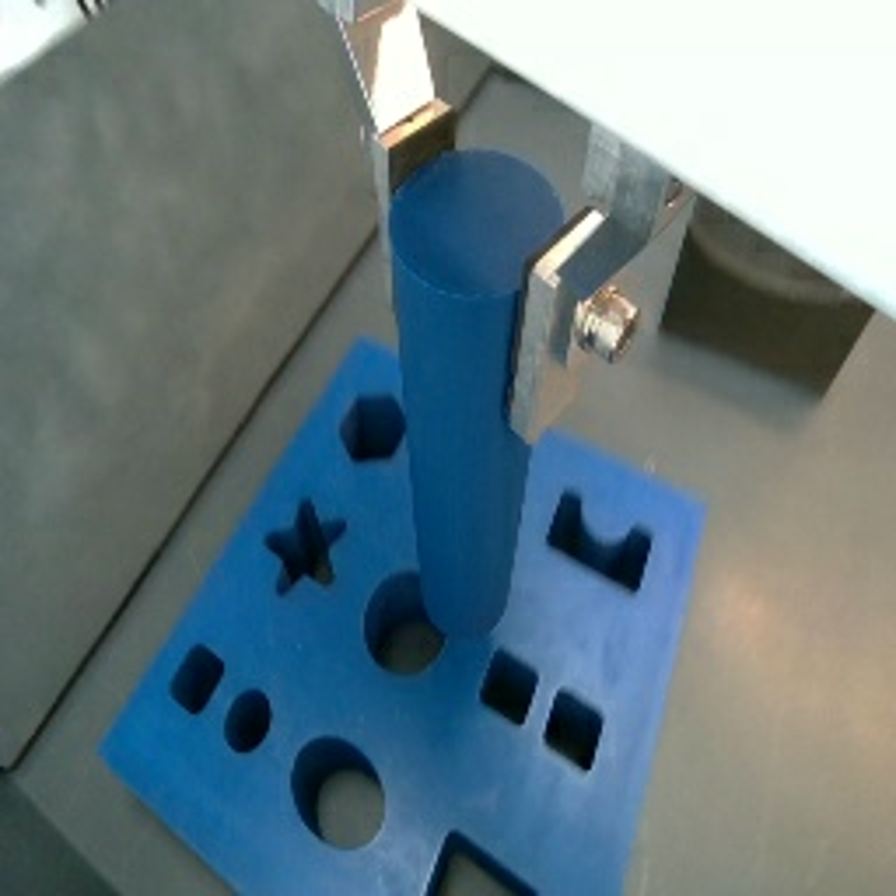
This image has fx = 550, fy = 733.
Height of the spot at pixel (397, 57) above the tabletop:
24.7 cm
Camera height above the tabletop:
31.0 cm
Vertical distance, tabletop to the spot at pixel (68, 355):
8.2 cm
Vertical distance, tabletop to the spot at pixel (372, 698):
4.9 cm
